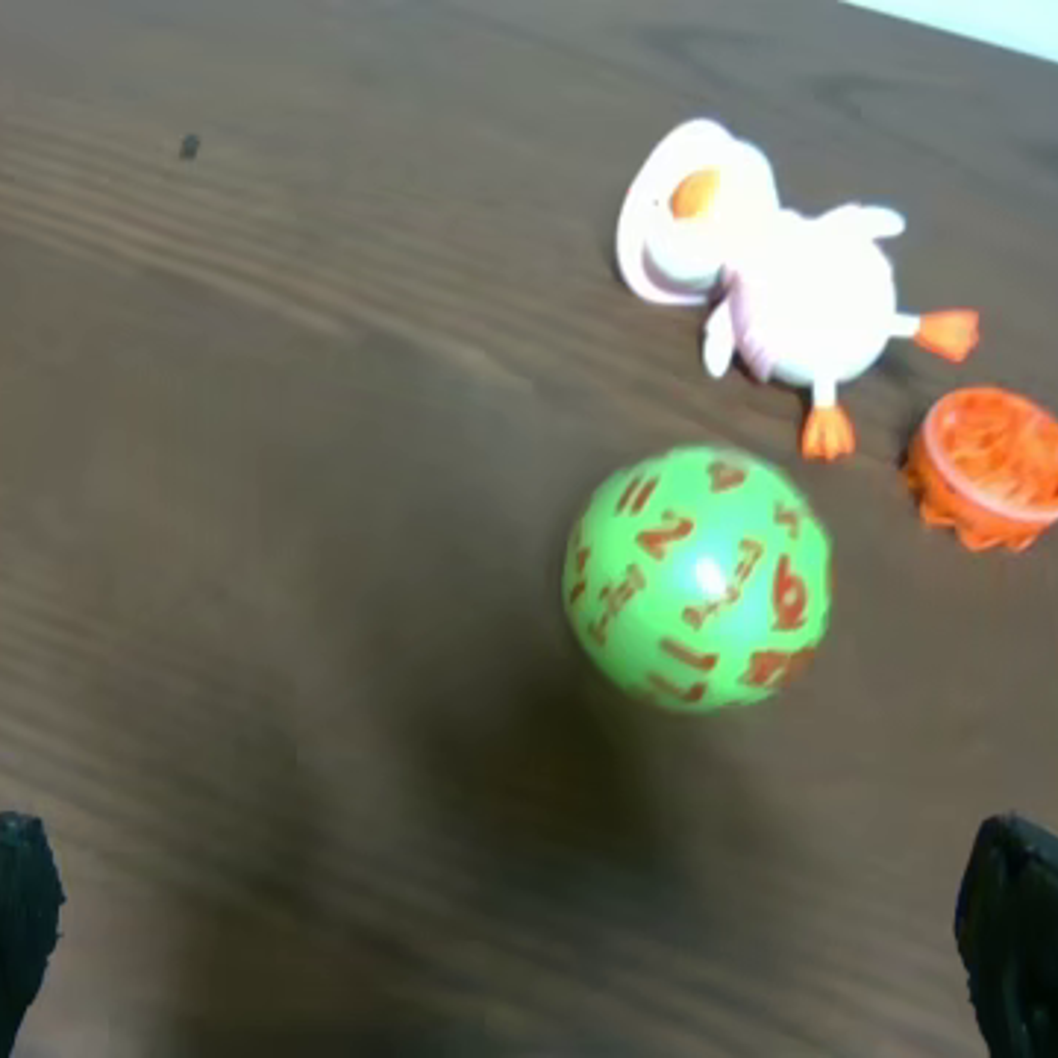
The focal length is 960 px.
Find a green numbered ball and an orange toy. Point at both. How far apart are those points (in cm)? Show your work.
Green numbered ball: pixel (697, 562), depth ≈ 21.2 cm
Orange toy: pixel (997, 465), depth ≈ 29.6 cm
Offset across the image ≈ 11.5 cm
Depth offset = 29.6 - 21.2 = 8.4 cm
Distance = √(offset across the image² + depth offset²) = √(11.5² + 8.4²) = 14.2 cm
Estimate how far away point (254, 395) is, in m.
0.30
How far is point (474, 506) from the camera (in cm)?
28.7
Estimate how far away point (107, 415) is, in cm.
28.6
